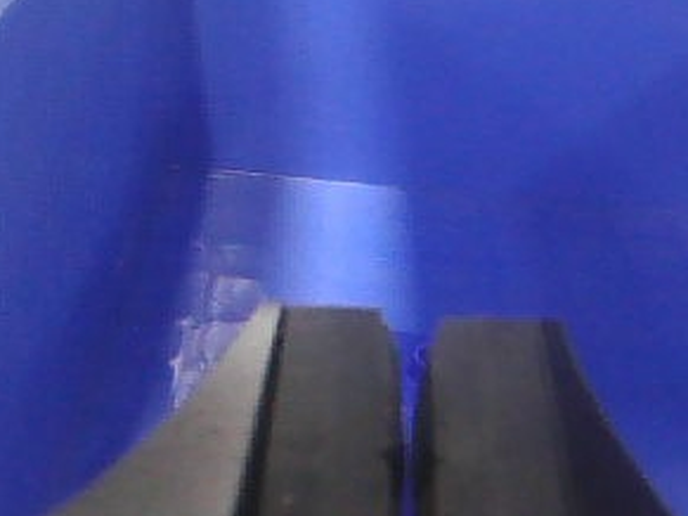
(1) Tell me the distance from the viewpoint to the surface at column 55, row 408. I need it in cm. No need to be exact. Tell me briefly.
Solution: The estimated depth of the surface at column 55, row 408 from the camera is 37 centimetres.
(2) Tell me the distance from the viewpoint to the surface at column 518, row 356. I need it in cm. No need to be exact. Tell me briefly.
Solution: The estimated depth of the surface at column 518, row 356 from the camera is 11 centimetres.
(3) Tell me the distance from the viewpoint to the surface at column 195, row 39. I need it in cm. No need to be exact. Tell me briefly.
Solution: The estimated depth of the surface at column 195, row 39 from the camera is 54 centimetres.
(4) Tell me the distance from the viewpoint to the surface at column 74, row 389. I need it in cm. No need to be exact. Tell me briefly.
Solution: The estimated depth of the surface at column 74, row 389 from the camera is 39 centimetres.
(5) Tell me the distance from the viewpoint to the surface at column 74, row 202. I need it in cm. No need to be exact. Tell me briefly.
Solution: The estimated depth of the surface at column 74, row 202 from the camera is 37 centimetres.
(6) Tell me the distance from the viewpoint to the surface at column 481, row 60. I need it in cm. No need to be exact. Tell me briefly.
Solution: The estimated depth of the surface at column 481, row 60 from the camera is 54 centimetres.
